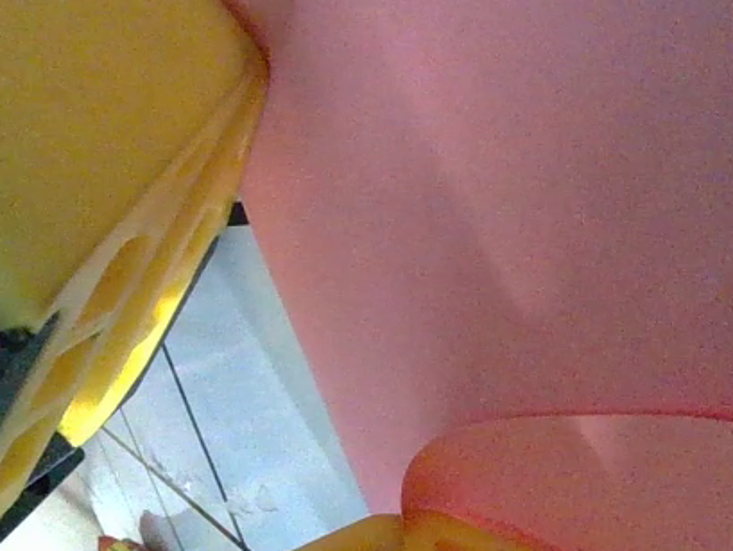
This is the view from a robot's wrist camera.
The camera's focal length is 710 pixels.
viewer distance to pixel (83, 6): 68 mm
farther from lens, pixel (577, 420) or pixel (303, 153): pixel (303, 153)
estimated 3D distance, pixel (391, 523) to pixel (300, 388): 45 mm
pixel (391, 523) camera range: 84 mm
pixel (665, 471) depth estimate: 62 mm
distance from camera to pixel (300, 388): 125 mm
